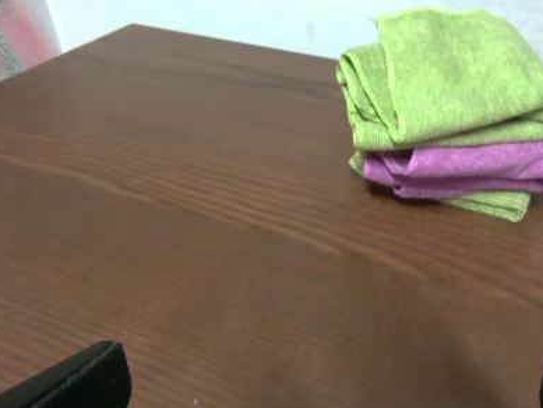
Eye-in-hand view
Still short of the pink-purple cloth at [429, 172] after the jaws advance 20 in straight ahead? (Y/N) N
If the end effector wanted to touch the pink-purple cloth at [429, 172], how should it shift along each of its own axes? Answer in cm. 7 cm right / 5 cm down / 23 cm forward
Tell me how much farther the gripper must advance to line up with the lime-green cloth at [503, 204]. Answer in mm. 254 mm
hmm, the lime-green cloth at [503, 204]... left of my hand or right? Right
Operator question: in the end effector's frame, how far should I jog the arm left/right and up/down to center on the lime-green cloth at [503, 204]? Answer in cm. 14 cm right / 9 cm down
